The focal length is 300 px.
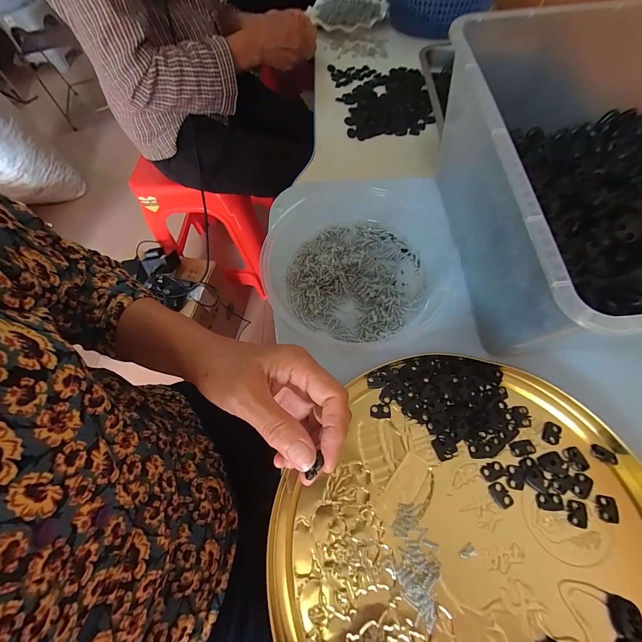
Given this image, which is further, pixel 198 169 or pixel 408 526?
pixel 198 169

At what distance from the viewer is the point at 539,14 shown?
0.837 feet

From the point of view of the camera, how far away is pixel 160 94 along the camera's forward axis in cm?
52.5

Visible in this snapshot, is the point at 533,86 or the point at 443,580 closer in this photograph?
the point at 443,580

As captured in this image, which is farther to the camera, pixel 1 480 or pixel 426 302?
pixel 426 302

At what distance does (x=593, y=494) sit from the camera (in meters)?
0.237

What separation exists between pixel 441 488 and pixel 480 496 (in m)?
0.030

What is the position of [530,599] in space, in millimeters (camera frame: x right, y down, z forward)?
(150, 200, 213)

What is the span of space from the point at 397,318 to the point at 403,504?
0.544 ft

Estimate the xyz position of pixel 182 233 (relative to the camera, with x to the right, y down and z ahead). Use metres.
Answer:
(-0.582, -0.370, 1.257)

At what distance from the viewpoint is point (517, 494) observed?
0.241 metres

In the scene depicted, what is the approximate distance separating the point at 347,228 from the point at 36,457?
0.323 meters

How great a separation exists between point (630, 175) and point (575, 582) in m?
0.359

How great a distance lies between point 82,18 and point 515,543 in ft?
2.714

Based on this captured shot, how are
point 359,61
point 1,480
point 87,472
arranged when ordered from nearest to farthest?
point 1,480, point 87,472, point 359,61

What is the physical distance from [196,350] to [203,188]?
25.25 inches

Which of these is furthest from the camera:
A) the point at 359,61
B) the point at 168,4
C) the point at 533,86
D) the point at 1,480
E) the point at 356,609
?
the point at 359,61

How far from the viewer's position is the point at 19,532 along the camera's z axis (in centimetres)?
15.0

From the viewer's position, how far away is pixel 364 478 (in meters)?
0.251

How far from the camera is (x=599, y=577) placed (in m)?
0.216

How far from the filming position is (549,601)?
0.213m

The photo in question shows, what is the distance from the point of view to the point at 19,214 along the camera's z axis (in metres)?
0.251

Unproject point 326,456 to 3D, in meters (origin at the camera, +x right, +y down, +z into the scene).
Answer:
(0.003, 0.085, 0.186)
